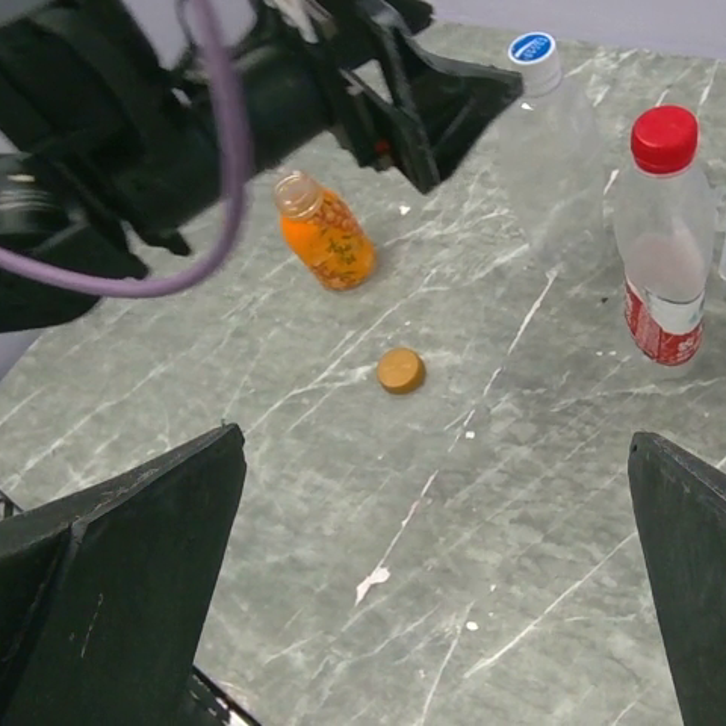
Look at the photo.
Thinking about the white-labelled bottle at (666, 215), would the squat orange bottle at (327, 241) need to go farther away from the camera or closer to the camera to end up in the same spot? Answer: closer
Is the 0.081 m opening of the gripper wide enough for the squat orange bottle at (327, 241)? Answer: yes
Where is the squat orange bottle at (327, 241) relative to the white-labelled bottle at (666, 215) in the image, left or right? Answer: left
